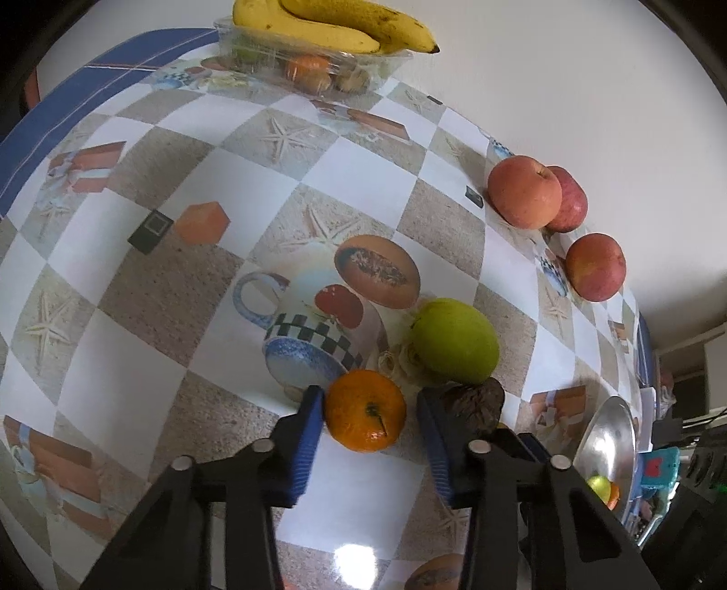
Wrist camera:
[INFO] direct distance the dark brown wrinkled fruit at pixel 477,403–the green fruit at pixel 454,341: 4 cm
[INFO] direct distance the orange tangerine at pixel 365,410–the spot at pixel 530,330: 15 cm
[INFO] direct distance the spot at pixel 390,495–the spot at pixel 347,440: 5 cm
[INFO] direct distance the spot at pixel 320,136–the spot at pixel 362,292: 12 cm
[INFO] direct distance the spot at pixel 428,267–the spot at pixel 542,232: 19 cm
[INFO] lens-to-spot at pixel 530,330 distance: 18 cm
